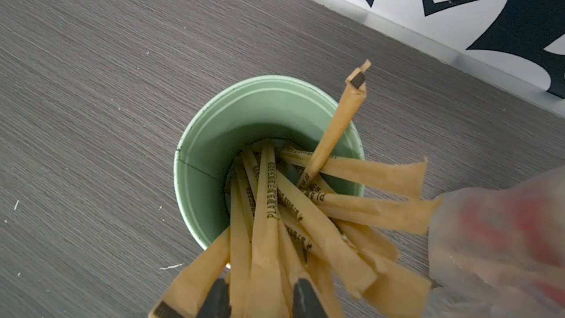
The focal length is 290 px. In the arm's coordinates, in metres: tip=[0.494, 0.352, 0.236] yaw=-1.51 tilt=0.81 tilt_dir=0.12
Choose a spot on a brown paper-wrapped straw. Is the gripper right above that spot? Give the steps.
Brown paper-wrapped straw: at (265, 316)
Spot straight below the gripper: (270, 287)
Error right in the picture ≈ -0.001 m
Error up in the picture ≈ -0.008 m
Picture right, in the arm's axes = (cos(yaw), sin(yaw)) = (cos(-1.51), sin(-1.51)) = (0.061, -0.998)
Picture up, in the arm's axes = (-sin(yaw), cos(yaw)) = (0.998, 0.061)
Move = error right · picture right + error up · picture up = -0.001 · (0.061, -0.998) + (-0.008) · (0.998, 0.061) = (-0.008, 0.001) m
Goal = tip + move = (0.494, 0.352) + (-0.008, 0.001) = (0.486, 0.353) m
Length of the move = √((-0.008)² + 0.001²) = 0.008 m
Lined up (within 0.02 m)? 0.008 < 0.02, so yes
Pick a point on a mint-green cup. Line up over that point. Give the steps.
Mint-green cup: at (274, 107)
Spot straight below the gripper: (270, 287)
Error right in the picture ≈ -0.001 m
Error up in the picture ≈ 0.095 m
Picture right, in the arm's axes = (cos(yaw), sin(yaw)) = (cos(-1.51), sin(-1.51)) = (0.061, -0.998)
Picture up, in the arm's axes = (-sin(yaw), cos(yaw)) = (0.998, 0.061)
Move = error right · picture right + error up · picture up = -0.001 · (0.061, -0.998) + 0.095 · (0.998, 0.061) = (0.095, 0.007) m
Goal = tip + move = (0.494, 0.352) + (0.095, 0.007) = (0.589, 0.359) m
Length of the move = √(0.095² + 0.007²) = 0.095 m
Already lined up (within 0.02 m)? 0.095 ≥ 0.02, so no
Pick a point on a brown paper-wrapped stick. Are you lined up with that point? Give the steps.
Brown paper-wrapped stick: at (172, 316)
Spot straight below the gripper: (270, 287)
Error right in the picture ≈ -0.034 m
Error up in the picture ≈ -0.008 m
Picture right, in the arm's axes = (cos(yaw), sin(yaw)) = (cos(-1.51), sin(-1.51)) = (0.061, -0.998)
Picture up, in the arm's axes = (-sin(yaw), cos(yaw)) = (0.998, 0.061)
Move = error right · picture right + error up · picture up = -0.034 · (0.061, -0.998) + (-0.008) · (0.998, 0.061) = (-0.010, 0.033) m
Goal = tip + move = (0.494, 0.352) + (-0.010, 0.033) = (0.484, 0.385) m
Length of the move = √((-0.010)² + 0.033²) = 0.034 m
Lined up (within 0.02 m)? 0.034 ≥ 0.02, so no
